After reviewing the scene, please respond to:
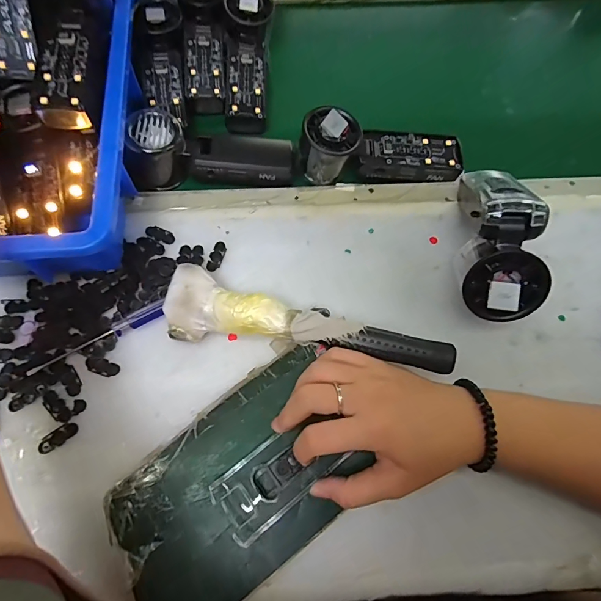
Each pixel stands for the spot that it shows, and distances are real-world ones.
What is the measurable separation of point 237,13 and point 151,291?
33.0cm

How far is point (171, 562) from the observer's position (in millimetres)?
237

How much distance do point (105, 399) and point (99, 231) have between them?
13.2cm

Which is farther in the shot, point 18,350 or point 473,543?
point 18,350

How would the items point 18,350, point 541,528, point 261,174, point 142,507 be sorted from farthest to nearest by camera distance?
point 261,174 → point 18,350 → point 541,528 → point 142,507

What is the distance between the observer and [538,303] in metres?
0.285

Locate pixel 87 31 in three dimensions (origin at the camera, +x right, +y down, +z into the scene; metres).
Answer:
(-0.194, -0.245, 0.326)

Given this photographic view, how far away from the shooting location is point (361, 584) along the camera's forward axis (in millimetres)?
255

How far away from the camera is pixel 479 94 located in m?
0.821

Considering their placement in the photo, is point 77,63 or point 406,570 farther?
point 77,63

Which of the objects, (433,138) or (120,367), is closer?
(120,367)

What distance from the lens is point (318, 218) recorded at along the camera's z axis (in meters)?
0.360

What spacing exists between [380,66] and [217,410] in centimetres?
91.8

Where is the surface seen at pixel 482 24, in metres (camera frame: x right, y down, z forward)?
(0.349, -0.533, 0.728)

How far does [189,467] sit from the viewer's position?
0.840 ft

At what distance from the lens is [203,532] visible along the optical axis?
24.6 cm

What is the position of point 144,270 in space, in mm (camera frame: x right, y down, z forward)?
(-141, -28, 327)

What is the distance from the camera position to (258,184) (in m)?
0.377

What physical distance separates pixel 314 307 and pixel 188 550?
19.9 cm

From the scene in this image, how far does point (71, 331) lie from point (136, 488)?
0.470ft

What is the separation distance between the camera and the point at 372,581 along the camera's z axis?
25.6cm

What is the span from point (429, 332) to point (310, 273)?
11.7cm

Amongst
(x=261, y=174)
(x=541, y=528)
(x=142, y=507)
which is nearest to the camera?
(x=142, y=507)
